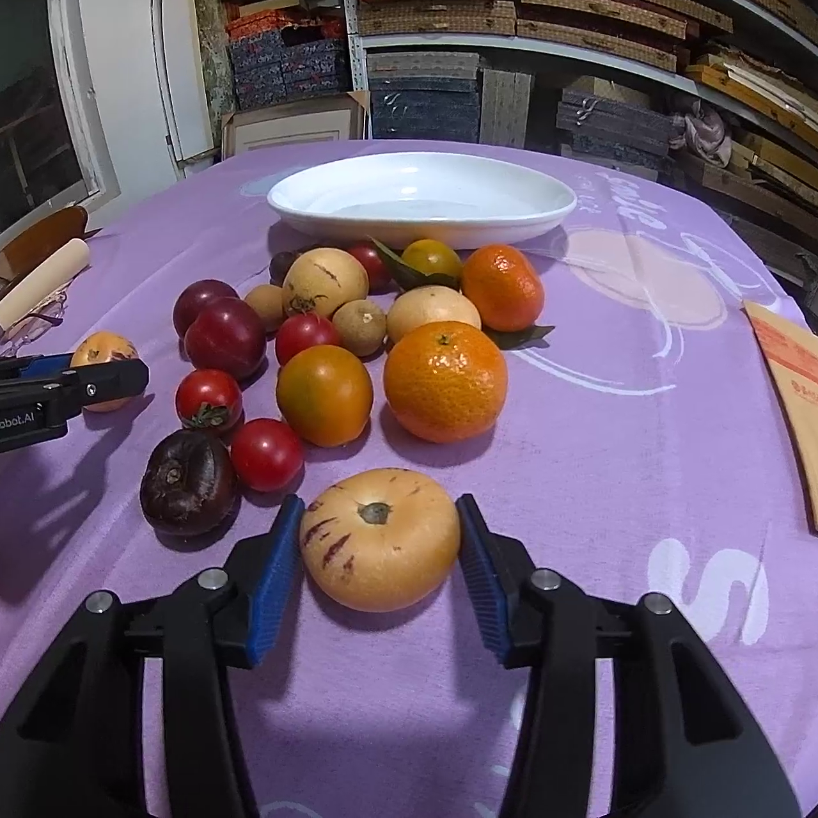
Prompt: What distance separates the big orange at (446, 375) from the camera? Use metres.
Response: Approximately 0.133m.

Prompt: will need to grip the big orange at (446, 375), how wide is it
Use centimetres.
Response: roughly 4.5cm

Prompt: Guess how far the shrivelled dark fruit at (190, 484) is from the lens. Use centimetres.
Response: I'd estimate 12.6cm.

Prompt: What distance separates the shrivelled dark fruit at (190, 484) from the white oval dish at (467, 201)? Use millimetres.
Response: Estimated: 332mm.

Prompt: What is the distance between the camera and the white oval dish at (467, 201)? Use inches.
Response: The white oval dish at (467, 201) sits about 12.8in away.

